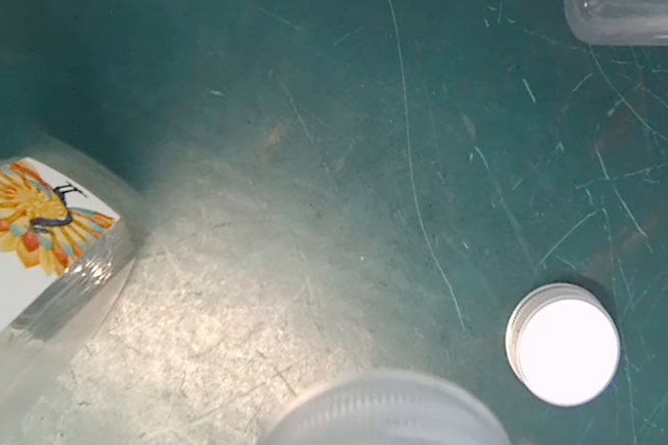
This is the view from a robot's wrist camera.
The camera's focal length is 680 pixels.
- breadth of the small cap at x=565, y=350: 4.4 cm
